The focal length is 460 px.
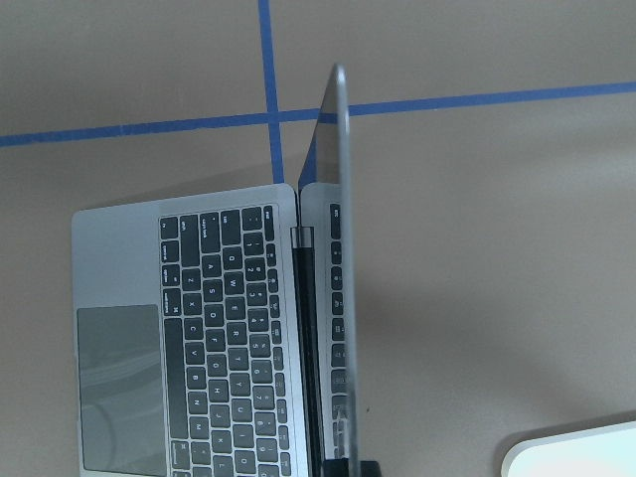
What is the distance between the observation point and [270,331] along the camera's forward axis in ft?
1.317

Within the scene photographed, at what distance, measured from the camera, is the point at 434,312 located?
411mm

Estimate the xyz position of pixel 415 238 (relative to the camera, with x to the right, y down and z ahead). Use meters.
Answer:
(0.088, -0.001, 0.415)

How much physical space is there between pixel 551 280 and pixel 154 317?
354 mm

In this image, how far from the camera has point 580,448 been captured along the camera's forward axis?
0.395 m

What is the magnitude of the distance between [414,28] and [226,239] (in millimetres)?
261

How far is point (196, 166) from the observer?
16.45 inches

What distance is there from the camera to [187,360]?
1.318 feet

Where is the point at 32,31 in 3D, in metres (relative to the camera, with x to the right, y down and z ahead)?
(-0.265, -0.194, 0.424)

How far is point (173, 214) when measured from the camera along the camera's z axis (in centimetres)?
41.1

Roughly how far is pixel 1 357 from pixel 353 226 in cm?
33.3

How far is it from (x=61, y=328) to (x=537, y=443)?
42.9cm

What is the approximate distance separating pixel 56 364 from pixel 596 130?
530mm

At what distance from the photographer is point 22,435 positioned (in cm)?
40.2

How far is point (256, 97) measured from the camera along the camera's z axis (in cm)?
42.2

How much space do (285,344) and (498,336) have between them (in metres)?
0.189

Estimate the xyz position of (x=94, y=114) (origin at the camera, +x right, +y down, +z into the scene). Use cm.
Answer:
(-20.3, -11.5, 42.0)

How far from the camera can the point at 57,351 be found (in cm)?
40.7
